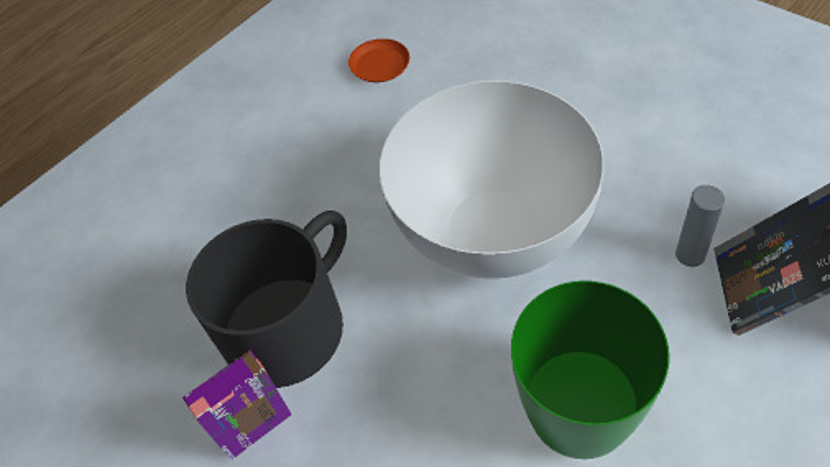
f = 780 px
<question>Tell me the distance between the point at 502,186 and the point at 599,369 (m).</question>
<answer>0.17</answer>
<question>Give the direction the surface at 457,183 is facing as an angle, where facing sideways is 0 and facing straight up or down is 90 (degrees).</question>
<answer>49</answer>
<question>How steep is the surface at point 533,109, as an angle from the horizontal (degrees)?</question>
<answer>80</answer>
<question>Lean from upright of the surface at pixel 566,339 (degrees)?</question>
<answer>9</answer>
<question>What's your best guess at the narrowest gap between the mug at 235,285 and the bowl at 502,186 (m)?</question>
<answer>0.03</answer>
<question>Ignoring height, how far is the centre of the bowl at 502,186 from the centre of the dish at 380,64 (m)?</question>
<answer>0.21</answer>
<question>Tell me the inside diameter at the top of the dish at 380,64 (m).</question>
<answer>0.05</answer>
